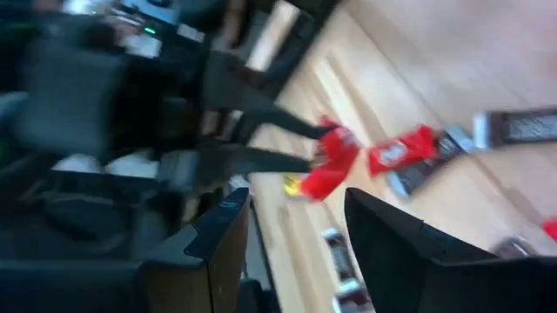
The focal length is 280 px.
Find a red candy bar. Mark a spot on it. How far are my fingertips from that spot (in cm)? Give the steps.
Where the fingertips would meet: at (305, 203), depth ≈ 10.9 cm
Red candy bar: at (409, 149), depth ≈ 29.3 cm
Forward = object depth - fingertip depth = 29.3 - 10.9 = 18.4 cm
Right of the fingertips ≈ 12.6 cm
Down from the fingertips ≈ -2.5 cm
Distance = √(forward² + right² + down²) = √(18.4² + 12.6² + (-2.5)²) = 22.4 cm
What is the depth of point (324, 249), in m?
0.40
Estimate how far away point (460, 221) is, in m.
0.26
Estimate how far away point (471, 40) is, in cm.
26.8
